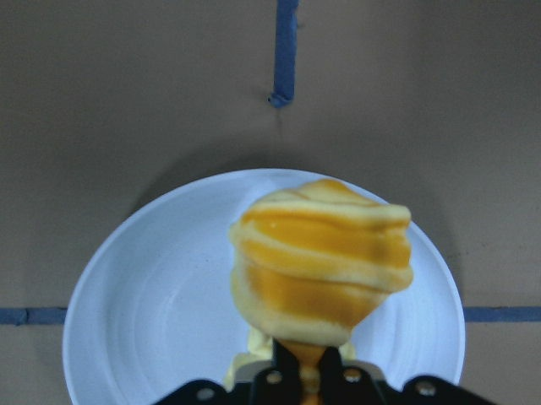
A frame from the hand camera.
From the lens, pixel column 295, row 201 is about 141 millimetres away.
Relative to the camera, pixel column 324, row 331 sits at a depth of 132 millimetres.
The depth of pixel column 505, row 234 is 214 millimetres.
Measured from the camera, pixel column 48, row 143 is 193 millimetres away.
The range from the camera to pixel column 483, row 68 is 193 millimetres.
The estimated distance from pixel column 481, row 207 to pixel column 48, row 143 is 224 millimetres.
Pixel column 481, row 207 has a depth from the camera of 210 millimetres.
